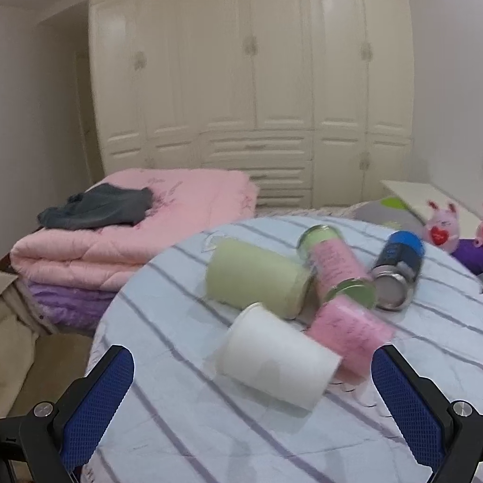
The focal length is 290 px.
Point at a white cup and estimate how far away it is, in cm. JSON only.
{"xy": [263, 352], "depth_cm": 21.5}
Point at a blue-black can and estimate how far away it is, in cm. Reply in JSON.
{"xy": [396, 270], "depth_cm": 30.1}
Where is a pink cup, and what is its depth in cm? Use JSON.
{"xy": [344, 327], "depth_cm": 23.9}
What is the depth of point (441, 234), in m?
0.65
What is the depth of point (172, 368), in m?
0.27
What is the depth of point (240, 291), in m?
0.31
